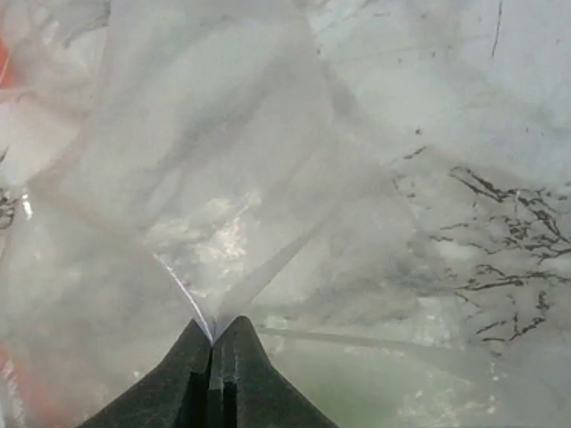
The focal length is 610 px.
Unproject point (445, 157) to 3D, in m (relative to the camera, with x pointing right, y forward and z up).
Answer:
(0.055, 0.217, 0.019)

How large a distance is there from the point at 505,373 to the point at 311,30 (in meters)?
0.153

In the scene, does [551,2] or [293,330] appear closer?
[551,2]

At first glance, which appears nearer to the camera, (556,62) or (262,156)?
(556,62)

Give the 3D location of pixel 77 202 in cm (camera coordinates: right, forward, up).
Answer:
(-11.4, 32.6, 0.6)

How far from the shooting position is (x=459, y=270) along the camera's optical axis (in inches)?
8.20

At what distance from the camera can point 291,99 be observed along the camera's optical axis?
25.6 cm

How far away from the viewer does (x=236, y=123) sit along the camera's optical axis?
26.9 centimetres

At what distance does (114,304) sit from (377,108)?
0.541ft

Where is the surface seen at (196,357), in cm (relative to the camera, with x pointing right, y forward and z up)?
(-1.6, 10.9, -2.6)

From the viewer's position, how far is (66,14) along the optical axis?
1.193ft

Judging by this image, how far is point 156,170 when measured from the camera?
29.2 centimetres

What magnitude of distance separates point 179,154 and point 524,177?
153 millimetres

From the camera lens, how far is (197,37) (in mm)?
289

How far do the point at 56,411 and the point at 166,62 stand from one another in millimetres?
197

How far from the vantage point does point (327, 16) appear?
25.3 cm

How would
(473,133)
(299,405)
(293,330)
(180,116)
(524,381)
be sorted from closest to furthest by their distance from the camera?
1. (299,405)
2. (524,381)
3. (473,133)
4. (293,330)
5. (180,116)

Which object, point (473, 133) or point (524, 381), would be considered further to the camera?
point (473, 133)

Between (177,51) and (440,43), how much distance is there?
13.0 cm

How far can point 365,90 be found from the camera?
23.9 cm

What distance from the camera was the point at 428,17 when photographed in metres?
0.227

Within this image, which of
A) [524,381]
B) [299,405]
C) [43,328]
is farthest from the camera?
[43,328]

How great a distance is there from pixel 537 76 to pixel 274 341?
13.5 cm
